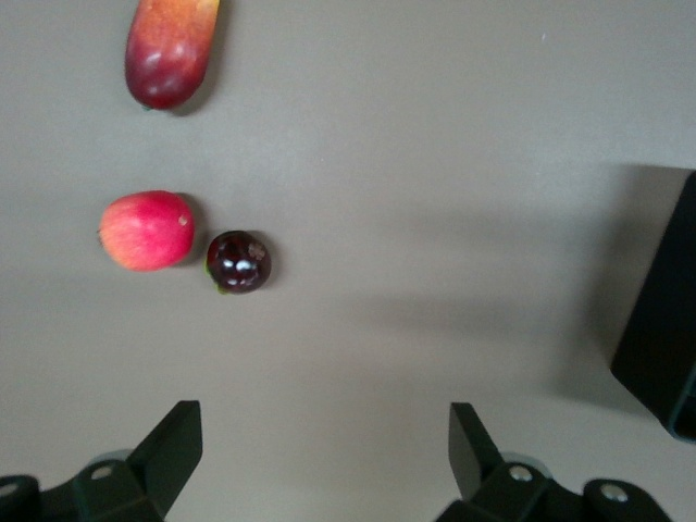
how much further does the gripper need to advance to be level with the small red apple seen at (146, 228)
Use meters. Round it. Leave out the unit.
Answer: 0.20
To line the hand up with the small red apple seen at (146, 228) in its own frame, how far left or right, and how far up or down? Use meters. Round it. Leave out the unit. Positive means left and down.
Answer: [+0.17, -0.08]
